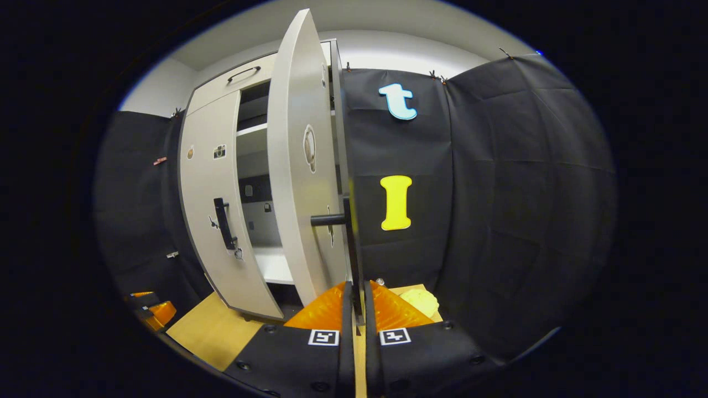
[INFO] extra camera distance the spot at (493, 124) compared to the spot at (224, 280) (centimetres): 18.1
[INFO] depth of the spot at (399, 258) (centimetres): 73.7
[INFO] the spot at (372, 72) / the spot at (335, 329) distance (centimetres): 95.5
[INFO] the spot at (388, 268) z-depth (centimetres): 73.3
[INFO] the spot at (372, 72) depth value (centimetres): 61.8
